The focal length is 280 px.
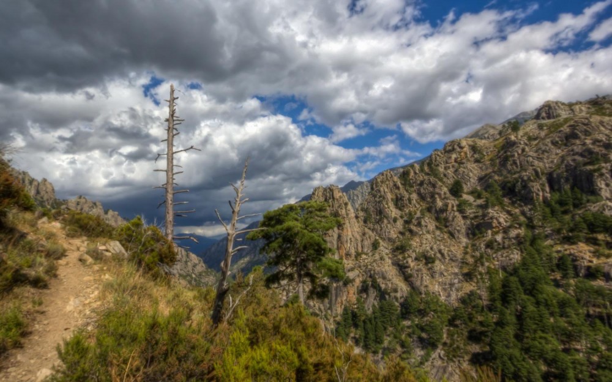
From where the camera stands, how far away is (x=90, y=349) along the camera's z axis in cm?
371

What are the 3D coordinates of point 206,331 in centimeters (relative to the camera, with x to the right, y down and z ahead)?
(-173, 244, 492)

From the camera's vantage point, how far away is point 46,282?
6434 millimetres

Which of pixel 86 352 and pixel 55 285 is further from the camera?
pixel 55 285

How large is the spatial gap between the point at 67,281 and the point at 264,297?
483cm

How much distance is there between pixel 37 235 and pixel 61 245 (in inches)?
24.3

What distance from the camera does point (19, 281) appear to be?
5.95m

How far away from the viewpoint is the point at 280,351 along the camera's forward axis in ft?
15.4

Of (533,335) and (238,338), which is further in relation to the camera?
(533,335)

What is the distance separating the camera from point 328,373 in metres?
4.96

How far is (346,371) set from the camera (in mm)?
5043

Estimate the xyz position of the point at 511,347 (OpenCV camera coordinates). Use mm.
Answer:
(55576, 42198, 76500)

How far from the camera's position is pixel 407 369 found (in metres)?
5.44

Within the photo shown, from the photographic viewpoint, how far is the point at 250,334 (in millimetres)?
5328

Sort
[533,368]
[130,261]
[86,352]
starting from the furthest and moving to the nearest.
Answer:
[533,368] → [130,261] → [86,352]

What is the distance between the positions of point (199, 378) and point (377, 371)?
11.5 ft

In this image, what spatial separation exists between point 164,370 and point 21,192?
24.8 ft

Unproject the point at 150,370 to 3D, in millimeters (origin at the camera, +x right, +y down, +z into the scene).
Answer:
(-2006, 2323, 3666)

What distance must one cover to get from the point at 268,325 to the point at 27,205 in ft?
28.1

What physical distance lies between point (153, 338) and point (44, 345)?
8.31 feet

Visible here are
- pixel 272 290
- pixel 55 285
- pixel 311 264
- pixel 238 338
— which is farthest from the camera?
pixel 311 264

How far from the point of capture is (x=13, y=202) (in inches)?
281

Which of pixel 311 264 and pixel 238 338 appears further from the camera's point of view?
pixel 311 264
